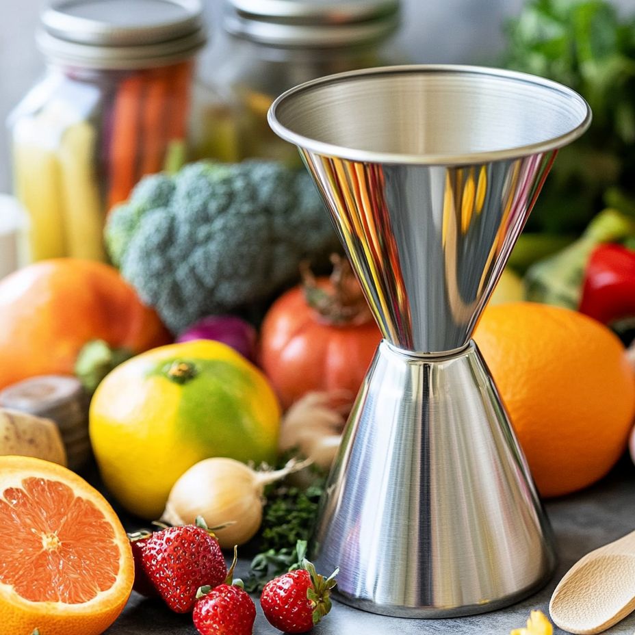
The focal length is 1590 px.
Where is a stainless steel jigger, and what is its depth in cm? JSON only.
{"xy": [425, 302], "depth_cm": 50.3}
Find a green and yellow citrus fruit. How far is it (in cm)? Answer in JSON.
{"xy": [178, 419], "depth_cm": 56.6}
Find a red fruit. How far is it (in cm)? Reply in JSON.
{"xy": [319, 338], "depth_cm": 64.2}
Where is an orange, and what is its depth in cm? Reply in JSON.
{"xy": [560, 389], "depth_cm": 58.0}
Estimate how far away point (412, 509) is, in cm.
51.7
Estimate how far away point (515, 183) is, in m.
0.485
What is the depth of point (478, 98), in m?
0.531
